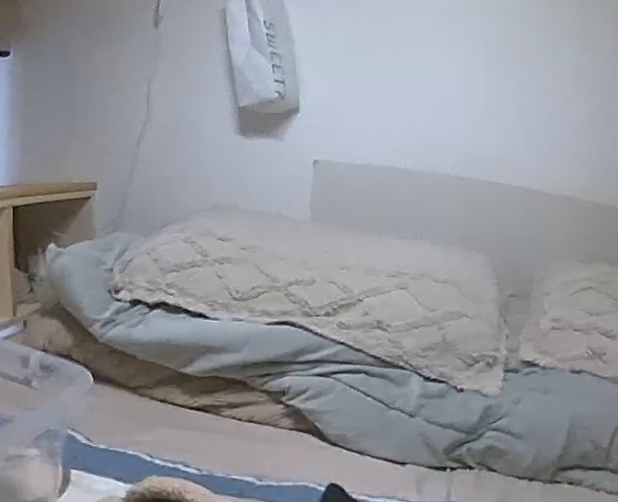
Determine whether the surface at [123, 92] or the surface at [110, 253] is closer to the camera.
The surface at [110, 253].

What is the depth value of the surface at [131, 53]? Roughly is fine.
4 feet.

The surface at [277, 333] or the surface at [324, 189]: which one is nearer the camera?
The surface at [277, 333].

